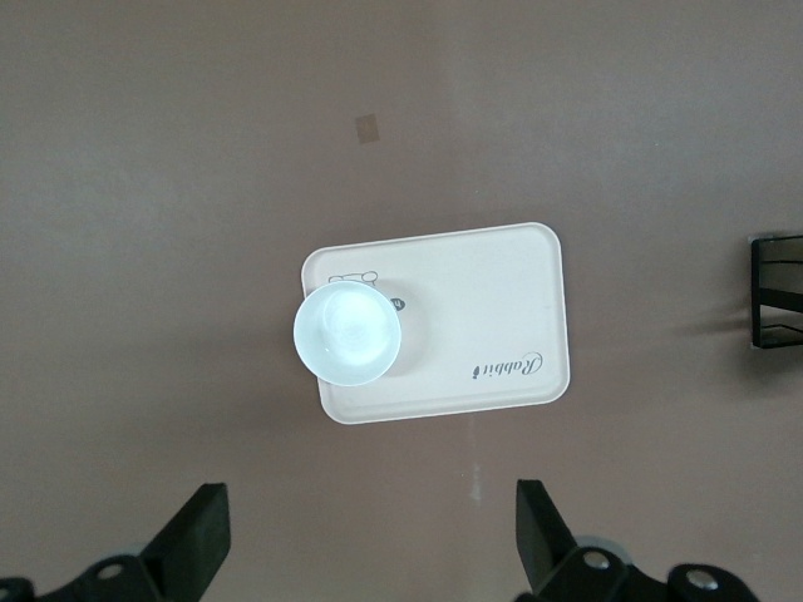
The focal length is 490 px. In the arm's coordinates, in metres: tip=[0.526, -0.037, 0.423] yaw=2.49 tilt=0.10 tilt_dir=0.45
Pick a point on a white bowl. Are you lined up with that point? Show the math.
White bowl: pixel (346, 329)
Going straight down, the gripper lands at: (412, 296)
Offset right in the picture ≈ -0.078 m
Offset up in the picture ≈ -0.036 m
Picture right, in the arm's axes = (cos(yaw), sin(yaw)) = (cos(2.49), sin(2.49)) = (-0.795, 0.606)
Picture up, in the arm's axes = (-sin(yaw), cos(yaw)) = (-0.606, -0.795)
Move = offset right * picture right + offset up * picture up = -0.078 * (-0.795, 0.606) + (-0.036) * (-0.606, -0.795) = (0.084, -0.019) m
Goal = tip + move = (0.526, -0.037) + (0.084, -0.019) = (0.610, -0.056) m
Length of the move = sqrt(0.084^2 + (-0.019)^2) = 0.086 m
Lined up (within 0.02 m)? 0.086 >= 0.02, so no
